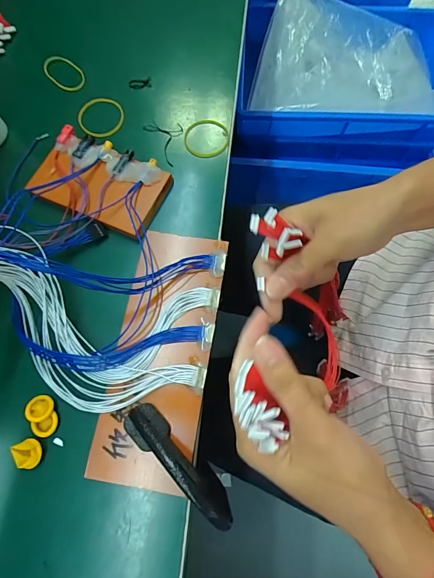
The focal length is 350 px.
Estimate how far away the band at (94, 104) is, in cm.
36.2
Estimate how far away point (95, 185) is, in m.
0.308
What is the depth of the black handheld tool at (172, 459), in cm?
23.3
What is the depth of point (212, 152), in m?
0.342
